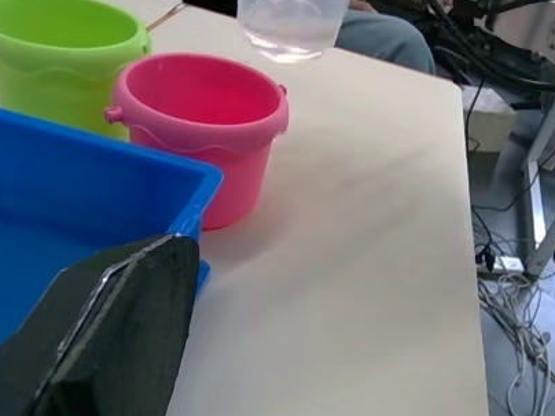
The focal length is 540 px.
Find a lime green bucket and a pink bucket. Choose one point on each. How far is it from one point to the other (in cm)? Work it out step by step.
Lime green bucket: pixel (65, 76), depth: about 33.5 cm
Pink bucket: pixel (205, 107), depth: about 37.4 cm
Difference across the image: about 7.8 cm
Depth difference = 37.4 - 33.5 = 3.9 cm
Straight-line distance = sqrt(difference across the image^2 + depth difference^2) = sqrt(7.8^2 + 3.9^2) = 8.7 cm
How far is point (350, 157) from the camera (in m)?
0.462
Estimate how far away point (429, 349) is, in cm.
31.8
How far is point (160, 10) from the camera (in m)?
0.643
